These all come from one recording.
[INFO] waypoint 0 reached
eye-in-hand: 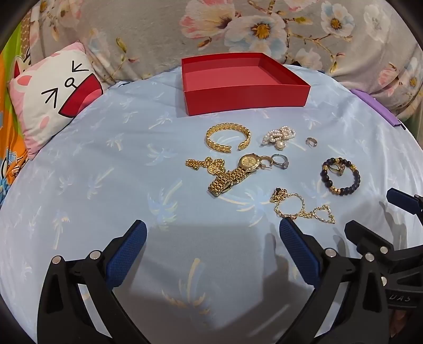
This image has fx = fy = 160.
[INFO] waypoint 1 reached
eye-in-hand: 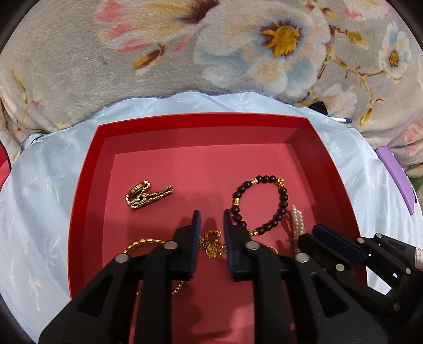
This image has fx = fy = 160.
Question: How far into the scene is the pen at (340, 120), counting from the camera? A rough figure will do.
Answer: Depth: 295mm.

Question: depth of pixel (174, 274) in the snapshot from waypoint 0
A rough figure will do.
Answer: 105mm or so.

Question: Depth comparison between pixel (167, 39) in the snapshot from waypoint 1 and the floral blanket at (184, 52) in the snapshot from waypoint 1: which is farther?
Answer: The more distant is the floral blanket at (184, 52) in the snapshot from waypoint 1.

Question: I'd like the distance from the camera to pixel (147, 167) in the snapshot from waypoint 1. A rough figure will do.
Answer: Estimated at 170mm.

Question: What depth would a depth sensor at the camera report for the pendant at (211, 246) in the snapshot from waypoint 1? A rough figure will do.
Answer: The pendant at (211, 246) in the snapshot from waypoint 1 sits about 132mm away.

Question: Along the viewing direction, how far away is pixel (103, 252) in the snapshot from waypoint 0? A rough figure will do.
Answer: Around 66mm.

